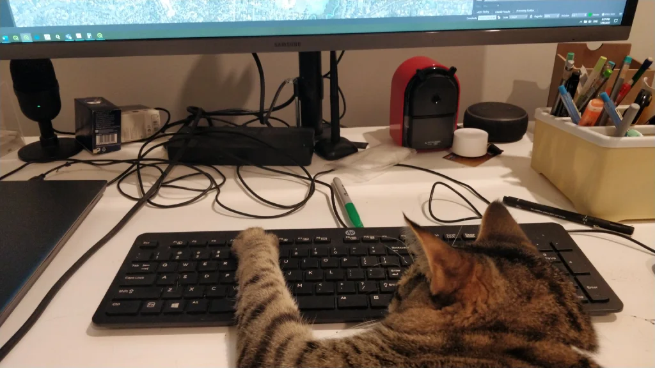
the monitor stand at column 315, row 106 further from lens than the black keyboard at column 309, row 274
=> yes
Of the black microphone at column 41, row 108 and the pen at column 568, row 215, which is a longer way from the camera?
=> the black microphone
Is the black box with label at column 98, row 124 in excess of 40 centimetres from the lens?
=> yes
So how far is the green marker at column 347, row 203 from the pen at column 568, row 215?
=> 22.6 centimetres
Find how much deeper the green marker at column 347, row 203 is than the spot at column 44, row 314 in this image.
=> 12.8 centimetres
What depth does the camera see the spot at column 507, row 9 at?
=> 61.5 centimetres
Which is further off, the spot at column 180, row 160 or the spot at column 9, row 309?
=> the spot at column 180, row 160
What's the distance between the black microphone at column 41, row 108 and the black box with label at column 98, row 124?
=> 7.4 centimetres
